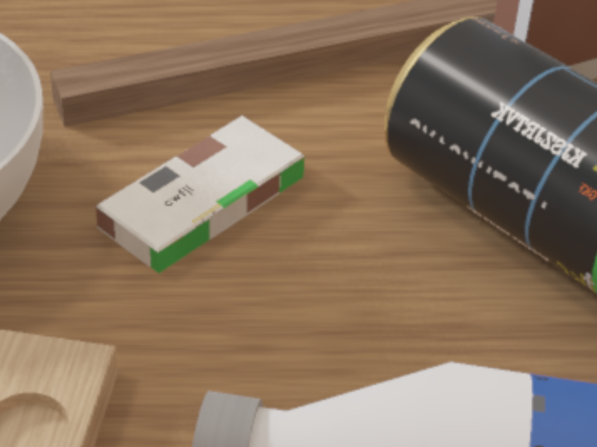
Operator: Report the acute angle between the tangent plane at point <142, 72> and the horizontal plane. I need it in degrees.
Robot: 1
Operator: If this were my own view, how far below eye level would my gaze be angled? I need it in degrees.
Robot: 43
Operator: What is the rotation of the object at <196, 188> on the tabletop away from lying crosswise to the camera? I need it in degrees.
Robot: 47
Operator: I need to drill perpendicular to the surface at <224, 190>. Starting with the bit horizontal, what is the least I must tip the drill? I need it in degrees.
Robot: 90
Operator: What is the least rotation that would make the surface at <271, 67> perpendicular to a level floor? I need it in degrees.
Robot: 0
